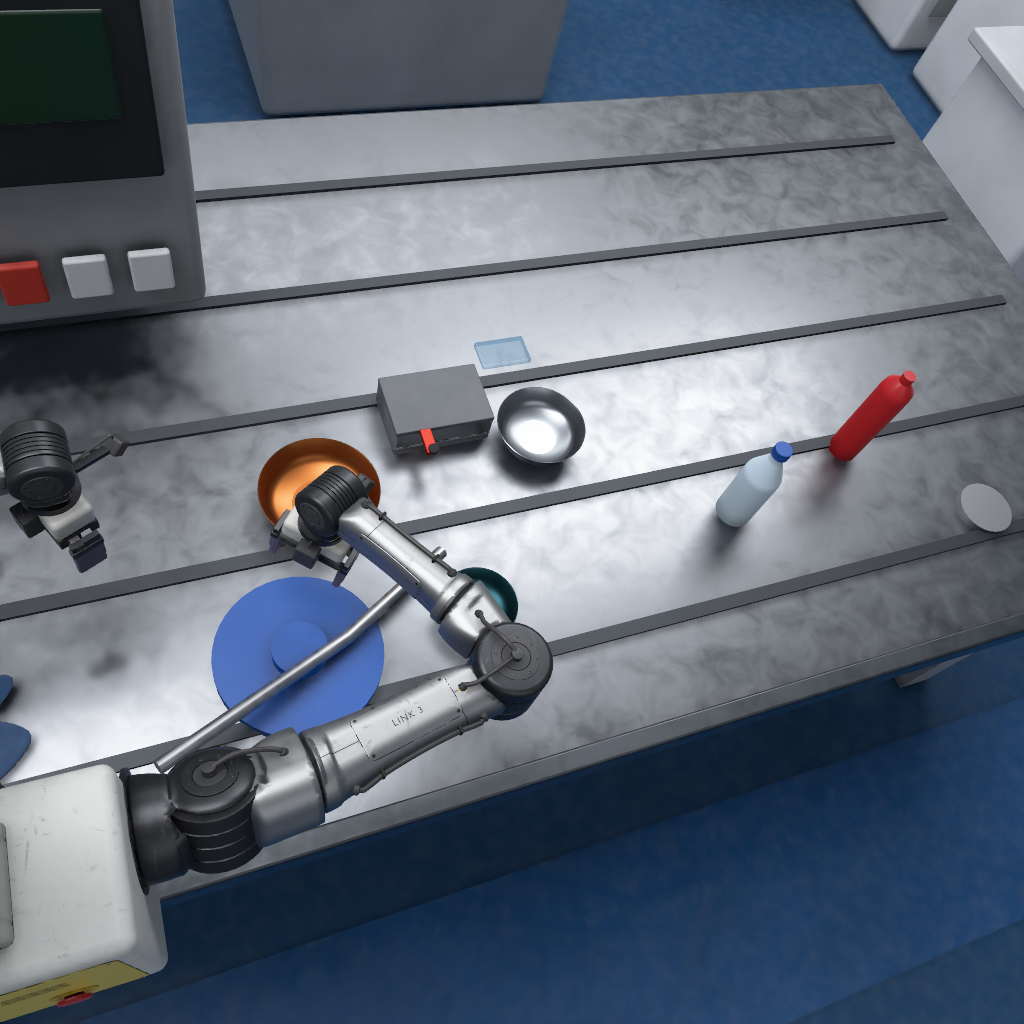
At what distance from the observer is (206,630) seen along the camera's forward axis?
1462 mm

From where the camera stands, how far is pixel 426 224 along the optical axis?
1967mm

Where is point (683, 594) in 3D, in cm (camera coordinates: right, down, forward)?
(30.3, 14.6, 166.4)

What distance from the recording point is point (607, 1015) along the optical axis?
6.858 feet

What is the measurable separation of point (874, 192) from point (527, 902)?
189.9 cm

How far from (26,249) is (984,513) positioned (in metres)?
1.76

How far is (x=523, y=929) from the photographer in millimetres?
2141

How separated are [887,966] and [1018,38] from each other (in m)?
3.08

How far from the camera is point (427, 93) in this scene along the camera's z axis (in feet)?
10.95

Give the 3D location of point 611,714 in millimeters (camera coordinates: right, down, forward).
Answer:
(162, 329, 1529)

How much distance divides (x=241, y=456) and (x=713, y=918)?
5.081 feet

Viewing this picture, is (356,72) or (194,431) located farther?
(356,72)

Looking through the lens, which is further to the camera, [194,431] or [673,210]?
[673,210]

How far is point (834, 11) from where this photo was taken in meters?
4.27

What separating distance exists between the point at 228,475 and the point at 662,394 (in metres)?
0.85

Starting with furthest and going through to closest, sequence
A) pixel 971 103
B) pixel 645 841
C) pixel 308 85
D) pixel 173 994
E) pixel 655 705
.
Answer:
pixel 971 103 → pixel 308 85 → pixel 645 841 → pixel 173 994 → pixel 655 705

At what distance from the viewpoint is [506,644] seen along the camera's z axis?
1.16 metres

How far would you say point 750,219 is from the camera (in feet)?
7.15

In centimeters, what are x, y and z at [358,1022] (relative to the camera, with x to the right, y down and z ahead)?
(-32.4, 107.7, 198.7)

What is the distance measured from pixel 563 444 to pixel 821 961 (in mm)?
1440

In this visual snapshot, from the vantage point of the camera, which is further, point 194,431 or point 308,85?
point 308,85

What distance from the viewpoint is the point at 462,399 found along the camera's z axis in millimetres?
1684

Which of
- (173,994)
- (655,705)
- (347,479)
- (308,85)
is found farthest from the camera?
(308,85)
